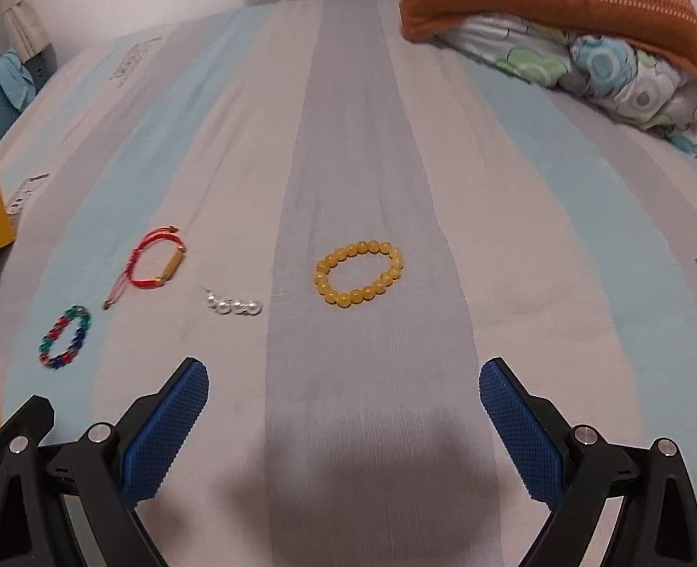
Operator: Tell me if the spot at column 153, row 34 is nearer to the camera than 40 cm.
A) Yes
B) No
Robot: B
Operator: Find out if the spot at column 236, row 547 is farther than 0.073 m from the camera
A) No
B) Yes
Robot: B
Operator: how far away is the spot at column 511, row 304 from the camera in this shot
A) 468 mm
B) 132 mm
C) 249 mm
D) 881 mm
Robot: C
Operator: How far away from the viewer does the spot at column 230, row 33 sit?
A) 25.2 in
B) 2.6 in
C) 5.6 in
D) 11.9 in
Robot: A
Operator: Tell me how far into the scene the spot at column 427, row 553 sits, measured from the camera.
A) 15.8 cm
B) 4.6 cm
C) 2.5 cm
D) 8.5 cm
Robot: A
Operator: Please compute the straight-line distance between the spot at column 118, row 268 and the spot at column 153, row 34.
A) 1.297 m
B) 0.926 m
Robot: B
